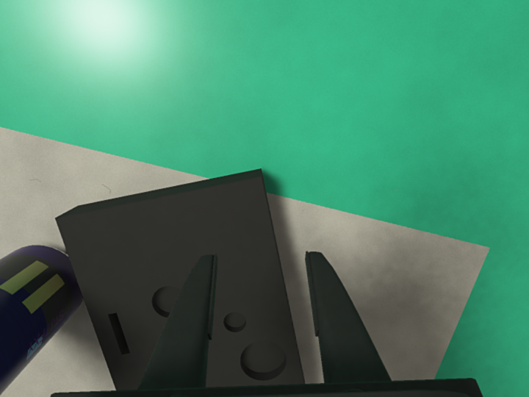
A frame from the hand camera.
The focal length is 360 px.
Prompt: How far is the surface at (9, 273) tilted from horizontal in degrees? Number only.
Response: 90

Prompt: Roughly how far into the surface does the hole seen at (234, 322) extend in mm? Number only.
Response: 5

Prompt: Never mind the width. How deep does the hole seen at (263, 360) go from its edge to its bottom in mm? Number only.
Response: 7

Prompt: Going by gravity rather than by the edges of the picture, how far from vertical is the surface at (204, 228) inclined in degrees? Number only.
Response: 90

